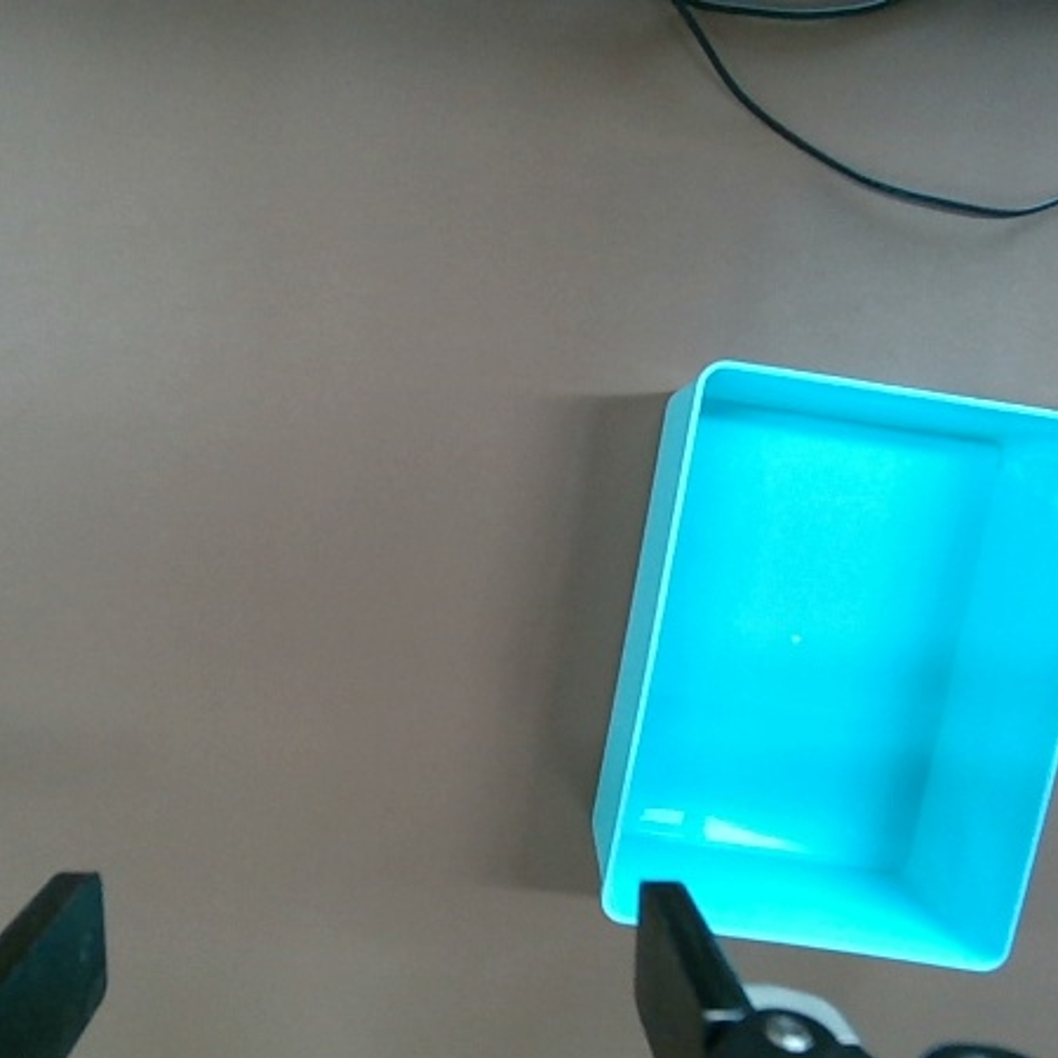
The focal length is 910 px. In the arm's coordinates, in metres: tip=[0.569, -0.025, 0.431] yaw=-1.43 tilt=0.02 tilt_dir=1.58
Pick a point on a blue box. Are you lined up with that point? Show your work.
Blue box: at (645, 614)
Where the gripper would land: (426, 583)
Error right in the image ≈ 0.129 m
Error up in the image ≈ -0.011 m
Image right, in the arm's axes = (cos(yaw), sin(yaw)) = (cos(-1.43), sin(-1.43)) = (0.140, -0.990)
Image up, in the arm's axes = (-sin(yaw), cos(yaw)) = (0.990, 0.140)
Move = error right × image right + error up × image up = 0.129 × (0.140, -0.990) + (-0.011) × (0.990, 0.140) = (0.007, -0.129) m
New position = tip + move = (0.569, -0.025) + (0.007, -0.129) = (0.576, -0.154) m
Distance to move = √(0.007² + (-0.129)²) = 0.129 m
Lined up (within 0.02 m)? 0.129 ≥ 0.02, so no
